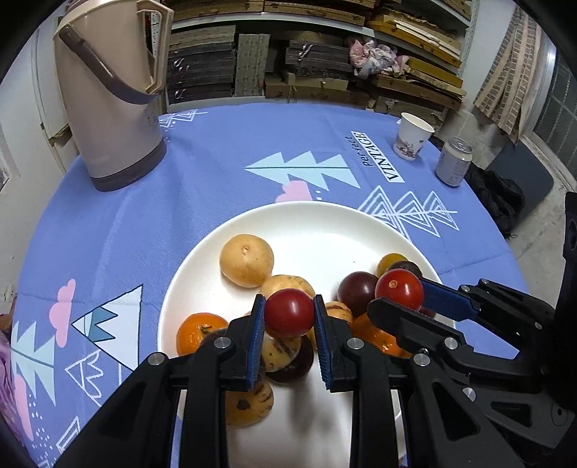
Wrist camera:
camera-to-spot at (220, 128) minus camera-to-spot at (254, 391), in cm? ~25.0 centimetres
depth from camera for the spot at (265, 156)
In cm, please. ~32.7 centimetres
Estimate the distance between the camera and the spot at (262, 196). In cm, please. ~27.3 centimetres
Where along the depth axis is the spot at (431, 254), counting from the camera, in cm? ~24.7 centimetres
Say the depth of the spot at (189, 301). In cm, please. ~16.5 centimetres
